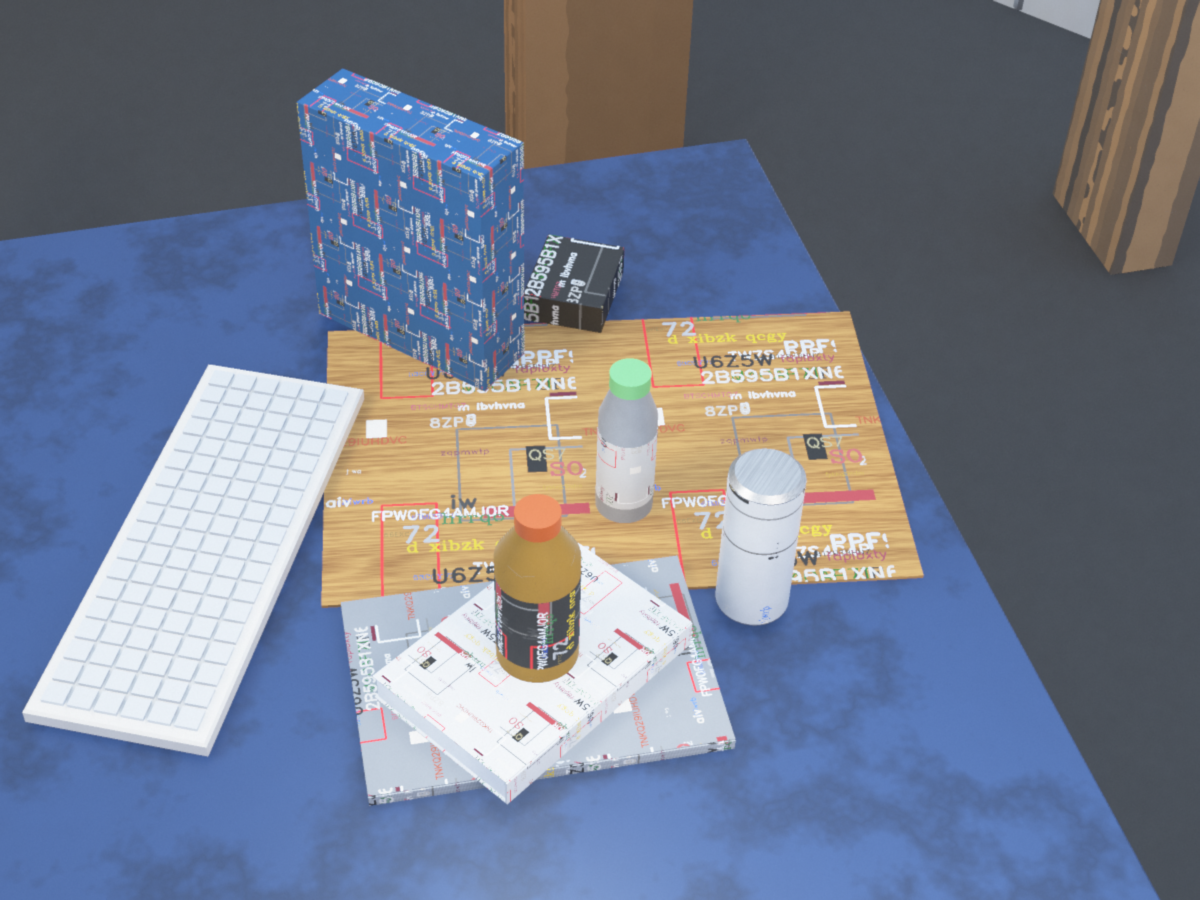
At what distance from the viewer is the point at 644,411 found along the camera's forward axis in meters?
1.330

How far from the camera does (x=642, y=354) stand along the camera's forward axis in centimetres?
153.6

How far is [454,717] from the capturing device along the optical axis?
122.5 cm

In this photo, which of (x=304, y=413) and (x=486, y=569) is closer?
(x=486, y=569)

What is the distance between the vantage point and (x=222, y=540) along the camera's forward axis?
4.442 feet

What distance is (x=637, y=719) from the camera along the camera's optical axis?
125.7 centimetres

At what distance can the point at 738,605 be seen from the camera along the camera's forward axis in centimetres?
131.5

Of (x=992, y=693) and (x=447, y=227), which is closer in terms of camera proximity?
(x=992, y=693)

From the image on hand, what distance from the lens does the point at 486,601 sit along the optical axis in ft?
4.257

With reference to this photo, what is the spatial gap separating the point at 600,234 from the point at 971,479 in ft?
4.056

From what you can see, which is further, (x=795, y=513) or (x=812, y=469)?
(x=812, y=469)

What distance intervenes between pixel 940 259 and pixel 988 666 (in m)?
1.872

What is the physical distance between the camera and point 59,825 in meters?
1.201

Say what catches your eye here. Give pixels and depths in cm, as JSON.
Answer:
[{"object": "can", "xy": [759, 535], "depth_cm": 125.9}]

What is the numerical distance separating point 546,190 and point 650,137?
1464 mm

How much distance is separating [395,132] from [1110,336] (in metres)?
1.862

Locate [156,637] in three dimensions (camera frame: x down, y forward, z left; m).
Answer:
(0.131, 1.292, 0.310)

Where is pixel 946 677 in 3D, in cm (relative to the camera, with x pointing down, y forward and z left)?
(16.1, 130.6, -24.5)
